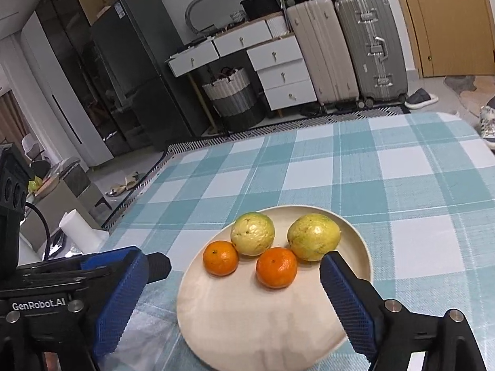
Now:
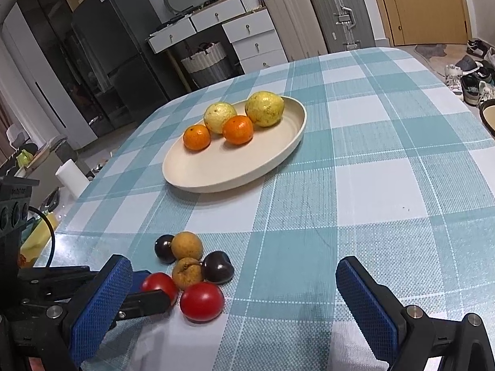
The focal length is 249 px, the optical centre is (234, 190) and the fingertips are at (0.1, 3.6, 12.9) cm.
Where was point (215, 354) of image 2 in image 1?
out of view
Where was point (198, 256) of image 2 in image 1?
out of view
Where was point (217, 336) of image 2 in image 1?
out of view
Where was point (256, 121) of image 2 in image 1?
[302, 257]
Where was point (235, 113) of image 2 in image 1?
[273, 235]
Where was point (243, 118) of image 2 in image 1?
[285, 254]
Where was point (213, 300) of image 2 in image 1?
out of view
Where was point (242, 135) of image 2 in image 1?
[283, 282]
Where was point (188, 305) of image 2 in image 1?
out of view
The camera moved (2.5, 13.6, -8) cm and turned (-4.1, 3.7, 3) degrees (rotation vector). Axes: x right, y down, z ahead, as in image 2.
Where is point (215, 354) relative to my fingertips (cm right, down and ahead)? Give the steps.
Match in image 1: out of view, so can't triangulate
Depth ≈ 14.3 cm
Right of the camera ≈ -1.2 cm
Down from the camera ≈ 11.2 cm
From the fingertips = (right, down, depth) - fingertips = (-1.2, 11.2, 14.3) - (0.1, 3.6, 12.9) = (-1.3, 7.6, 1.4) cm
Between the fingers? no
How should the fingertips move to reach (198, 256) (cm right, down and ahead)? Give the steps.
Match in image 1: out of view, so can't triangulate
Depth ≈ 20.3 cm
Right of the camera ≈ -3.0 cm
Down from the camera ≈ 5.6 cm
From the fingertips = (right, down, depth) - fingertips = (-3.0, 5.6, 20.3) - (0.1, 3.6, 12.9) = (-3.1, 2.0, 7.4) cm
Between the fingers? no
